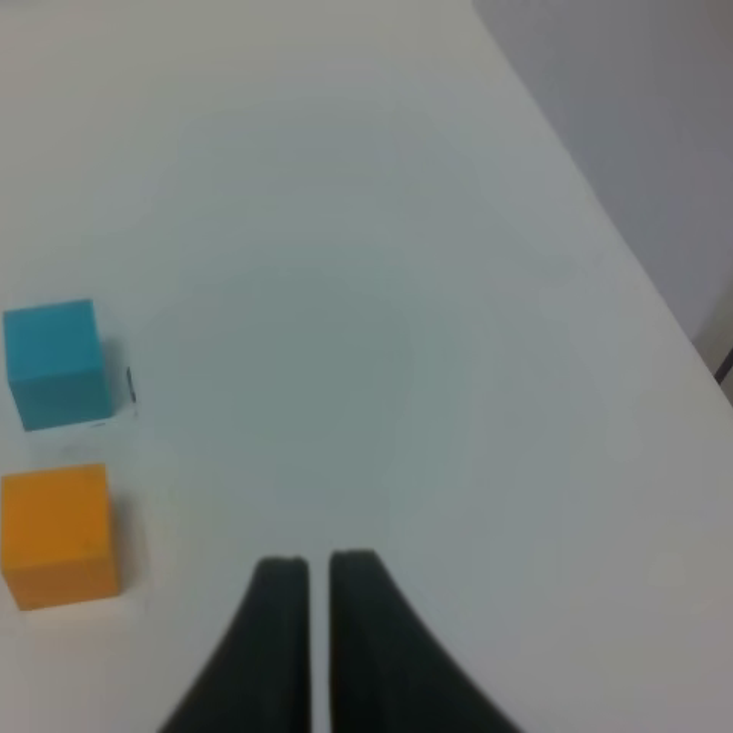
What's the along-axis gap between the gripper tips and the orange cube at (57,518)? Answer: 21.2 centimetres
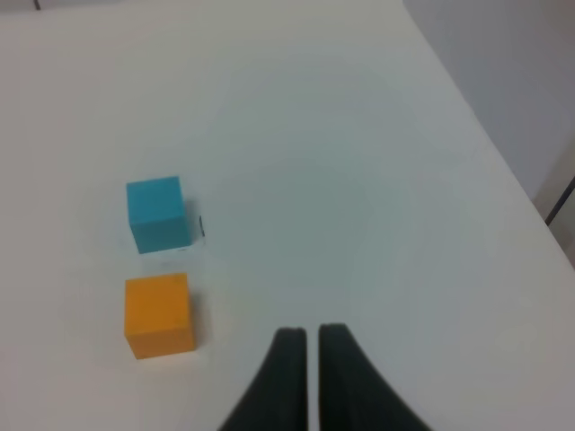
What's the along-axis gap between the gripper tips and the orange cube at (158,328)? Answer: 19.8 centimetres
